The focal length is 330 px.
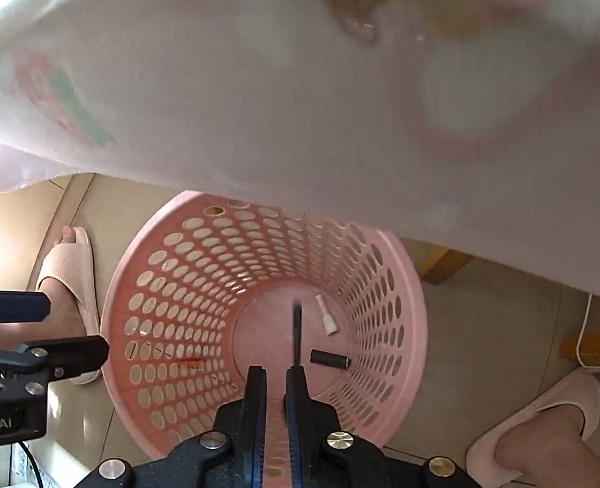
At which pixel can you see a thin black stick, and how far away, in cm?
[297, 329], 41.2 cm

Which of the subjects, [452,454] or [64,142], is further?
[452,454]

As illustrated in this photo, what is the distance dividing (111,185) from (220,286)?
0.352 meters

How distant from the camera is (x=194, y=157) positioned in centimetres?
6.4

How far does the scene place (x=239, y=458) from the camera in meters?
0.065

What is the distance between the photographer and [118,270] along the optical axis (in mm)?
238

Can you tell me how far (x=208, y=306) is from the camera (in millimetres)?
367

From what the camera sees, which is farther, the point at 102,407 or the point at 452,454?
the point at 102,407

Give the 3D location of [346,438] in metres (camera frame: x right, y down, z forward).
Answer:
(0.012, 0.047, 0.070)

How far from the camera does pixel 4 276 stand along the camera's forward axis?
385mm

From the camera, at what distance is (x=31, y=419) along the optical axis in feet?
0.225

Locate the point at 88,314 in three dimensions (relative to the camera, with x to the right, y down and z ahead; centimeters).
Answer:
(-33.9, 10.3, 44.0)

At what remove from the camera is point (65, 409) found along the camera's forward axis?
411 millimetres

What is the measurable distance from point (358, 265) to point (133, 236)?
1.278ft

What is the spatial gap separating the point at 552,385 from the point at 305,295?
40.1cm

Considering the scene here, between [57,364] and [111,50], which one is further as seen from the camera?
[57,364]

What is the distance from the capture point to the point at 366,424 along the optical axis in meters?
0.207

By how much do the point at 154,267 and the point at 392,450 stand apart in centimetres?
36.3
